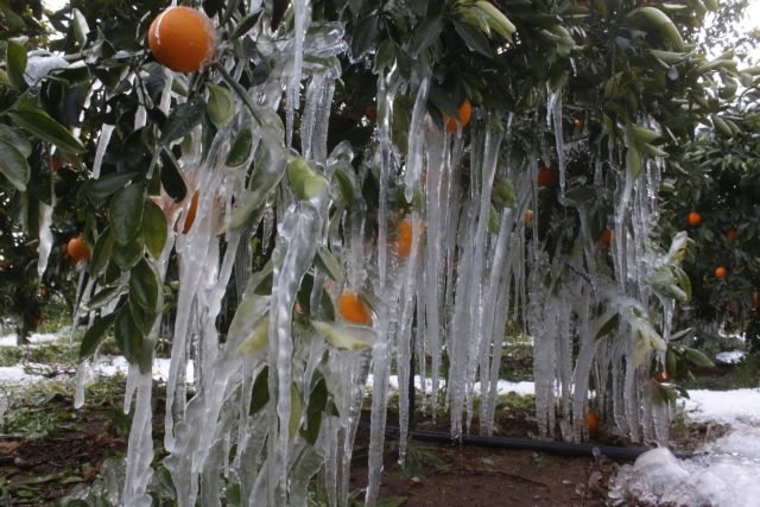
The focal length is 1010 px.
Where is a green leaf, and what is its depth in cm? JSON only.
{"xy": [261, 176], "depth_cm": 99.5}
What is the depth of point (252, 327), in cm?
98.1
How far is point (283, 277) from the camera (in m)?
0.95
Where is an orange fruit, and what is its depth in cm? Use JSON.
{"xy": [182, 39], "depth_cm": 110.9}
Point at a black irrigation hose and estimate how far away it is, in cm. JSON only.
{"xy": [526, 445], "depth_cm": 260.5}
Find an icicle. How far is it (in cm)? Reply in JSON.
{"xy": [44, 236], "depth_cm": 127.2}
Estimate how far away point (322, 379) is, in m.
1.05
